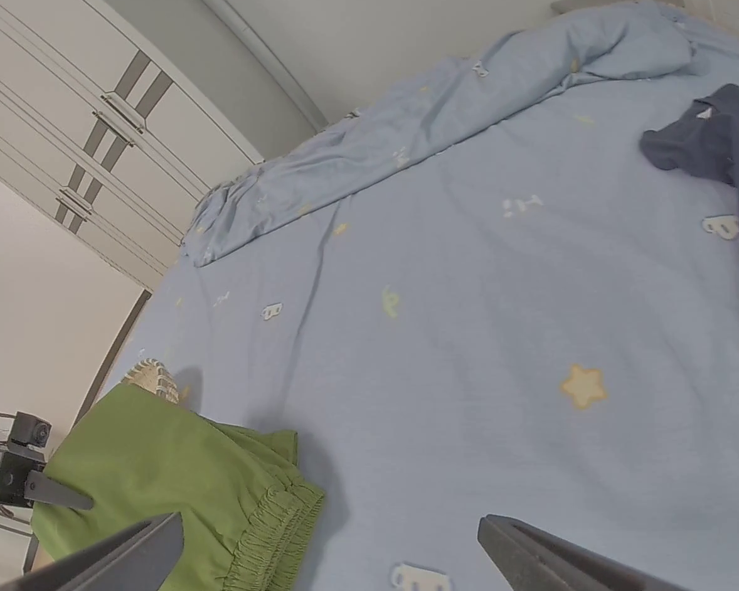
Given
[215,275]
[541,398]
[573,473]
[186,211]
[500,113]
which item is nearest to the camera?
[573,473]

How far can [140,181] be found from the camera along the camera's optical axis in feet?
4.454

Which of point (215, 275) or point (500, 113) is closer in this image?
point (500, 113)

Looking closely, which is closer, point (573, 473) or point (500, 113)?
point (573, 473)

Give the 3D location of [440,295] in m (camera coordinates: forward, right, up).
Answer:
(0.364, 0.078, 0.001)

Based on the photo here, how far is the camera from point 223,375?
0.488 m

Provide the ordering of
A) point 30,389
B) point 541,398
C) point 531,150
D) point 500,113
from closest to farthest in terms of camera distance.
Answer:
point 541,398, point 531,150, point 500,113, point 30,389

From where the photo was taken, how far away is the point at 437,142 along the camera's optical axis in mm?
577

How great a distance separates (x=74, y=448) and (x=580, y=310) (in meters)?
0.483

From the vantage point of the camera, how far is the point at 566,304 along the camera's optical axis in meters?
0.279

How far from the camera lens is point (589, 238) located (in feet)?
1.017

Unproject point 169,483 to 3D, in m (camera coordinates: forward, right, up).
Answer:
(0.211, -0.169, -0.154)

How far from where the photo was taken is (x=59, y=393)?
1.964m

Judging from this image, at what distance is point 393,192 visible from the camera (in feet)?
1.868

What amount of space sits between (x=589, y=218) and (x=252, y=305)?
0.533m

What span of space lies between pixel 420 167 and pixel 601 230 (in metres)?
0.346

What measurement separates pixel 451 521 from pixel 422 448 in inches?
2.60

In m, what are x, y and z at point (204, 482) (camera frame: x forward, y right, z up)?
(0.214, -0.134, -0.149)

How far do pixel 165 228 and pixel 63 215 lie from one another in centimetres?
83.6

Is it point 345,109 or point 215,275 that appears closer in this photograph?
point 215,275

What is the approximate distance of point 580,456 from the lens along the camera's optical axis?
19.5cm

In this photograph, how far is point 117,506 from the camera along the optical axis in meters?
0.187

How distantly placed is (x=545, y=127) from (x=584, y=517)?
52.9 cm
